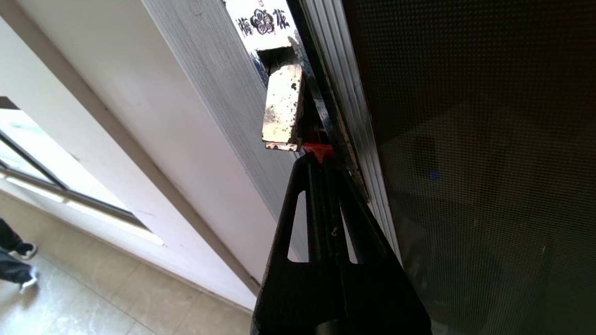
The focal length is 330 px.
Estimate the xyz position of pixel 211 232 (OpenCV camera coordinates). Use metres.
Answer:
(-0.289, 0.214, 1.084)

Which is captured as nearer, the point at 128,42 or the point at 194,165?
the point at 128,42

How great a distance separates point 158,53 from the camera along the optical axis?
0.505m

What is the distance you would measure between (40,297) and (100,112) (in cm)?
228.4

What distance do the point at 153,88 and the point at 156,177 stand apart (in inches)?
14.75

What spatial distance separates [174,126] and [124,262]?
76.18 inches

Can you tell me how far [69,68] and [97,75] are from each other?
0.267ft

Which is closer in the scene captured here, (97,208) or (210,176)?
(210,176)

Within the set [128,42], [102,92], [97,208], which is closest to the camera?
[128,42]

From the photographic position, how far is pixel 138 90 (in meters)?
0.626

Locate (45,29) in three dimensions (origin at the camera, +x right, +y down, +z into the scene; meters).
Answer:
(-0.477, -0.260, 0.613)

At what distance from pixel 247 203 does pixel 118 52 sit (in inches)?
15.80

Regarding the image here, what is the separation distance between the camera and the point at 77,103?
725mm

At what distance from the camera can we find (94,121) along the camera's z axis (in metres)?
0.758

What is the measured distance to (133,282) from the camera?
2044 millimetres

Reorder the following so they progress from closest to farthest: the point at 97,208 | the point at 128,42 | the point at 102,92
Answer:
the point at 128,42, the point at 102,92, the point at 97,208

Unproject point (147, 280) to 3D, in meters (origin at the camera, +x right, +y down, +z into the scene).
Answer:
(-0.940, 0.705, 2.018)

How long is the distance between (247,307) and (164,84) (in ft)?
4.317

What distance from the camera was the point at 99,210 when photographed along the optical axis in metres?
1.850

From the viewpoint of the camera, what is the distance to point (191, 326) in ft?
5.604

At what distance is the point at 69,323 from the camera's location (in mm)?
2009

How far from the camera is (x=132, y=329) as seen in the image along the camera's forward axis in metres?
1.813
